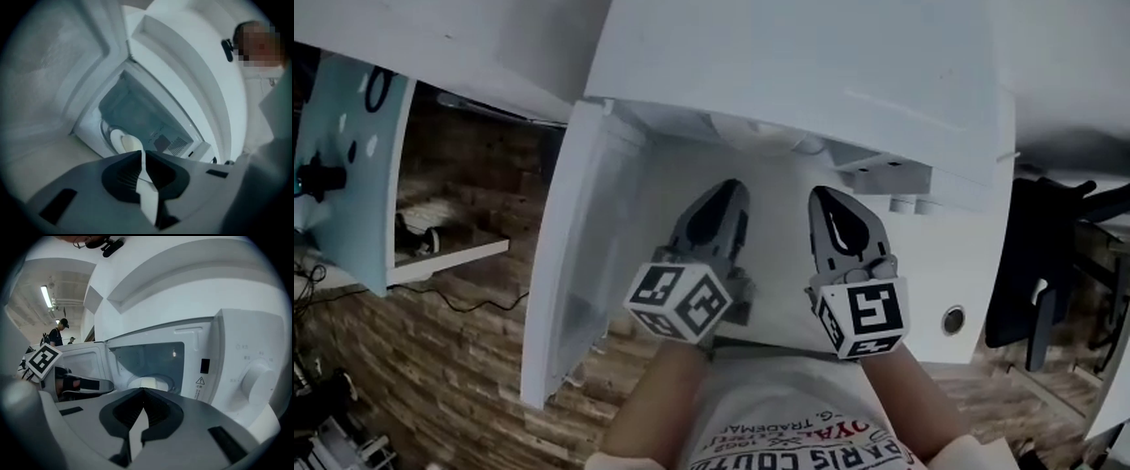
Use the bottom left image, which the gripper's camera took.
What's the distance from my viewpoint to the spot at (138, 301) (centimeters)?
Looks like 48.7 cm.
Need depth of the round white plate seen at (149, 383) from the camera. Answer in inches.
8.9 in, roughly.
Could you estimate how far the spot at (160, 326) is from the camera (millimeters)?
112 mm.
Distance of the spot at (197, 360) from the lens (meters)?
Approximately 0.085 m.
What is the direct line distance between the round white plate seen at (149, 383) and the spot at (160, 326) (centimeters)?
They're about 18.9 cm apart.
